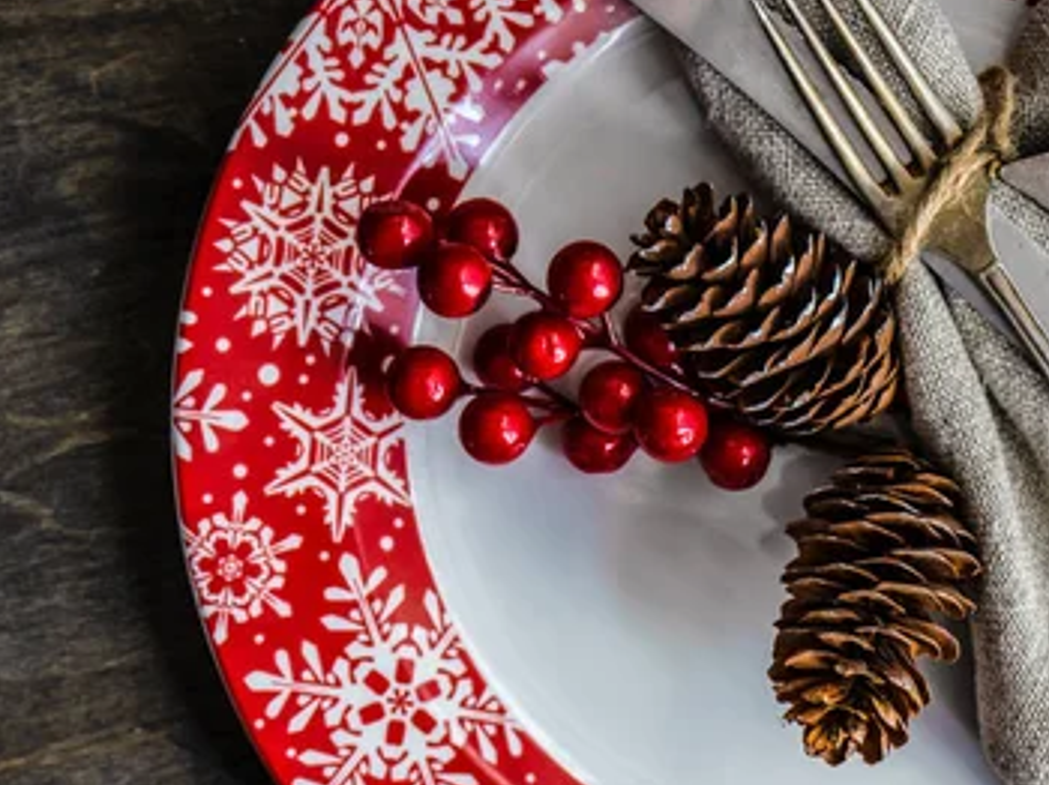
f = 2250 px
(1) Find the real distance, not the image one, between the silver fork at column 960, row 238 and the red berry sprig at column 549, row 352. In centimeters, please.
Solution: 8.8 cm
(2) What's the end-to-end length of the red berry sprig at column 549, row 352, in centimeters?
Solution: 9.6 cm
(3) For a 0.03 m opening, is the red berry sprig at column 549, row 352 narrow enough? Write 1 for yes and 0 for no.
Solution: 0
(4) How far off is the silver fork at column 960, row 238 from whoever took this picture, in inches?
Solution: 18.2 in
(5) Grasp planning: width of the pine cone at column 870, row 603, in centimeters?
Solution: 3.7 cm
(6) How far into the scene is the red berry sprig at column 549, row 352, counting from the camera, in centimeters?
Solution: 45.0 cm
